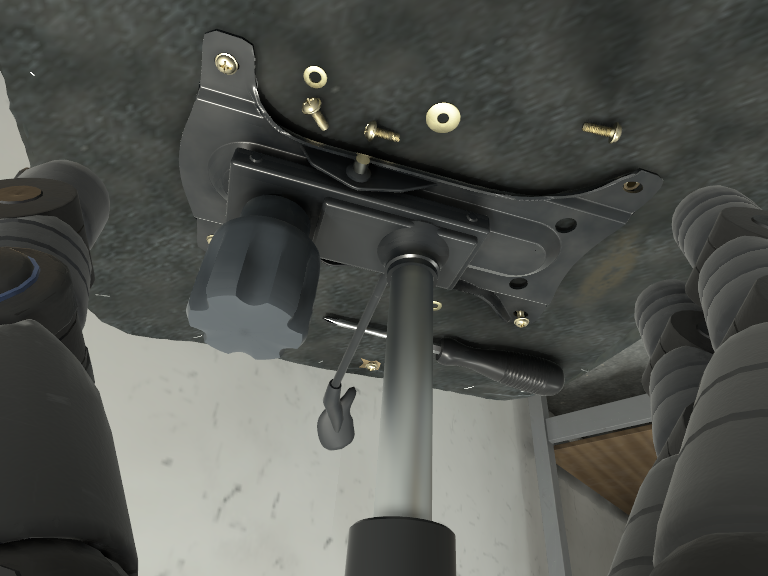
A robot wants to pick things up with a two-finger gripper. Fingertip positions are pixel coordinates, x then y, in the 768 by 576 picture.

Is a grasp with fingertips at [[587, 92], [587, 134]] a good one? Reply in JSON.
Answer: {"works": false, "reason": "slips"}

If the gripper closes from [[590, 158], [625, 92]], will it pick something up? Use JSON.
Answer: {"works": true}

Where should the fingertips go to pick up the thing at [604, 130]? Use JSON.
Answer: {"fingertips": [[543, 139], [660, 117]]}

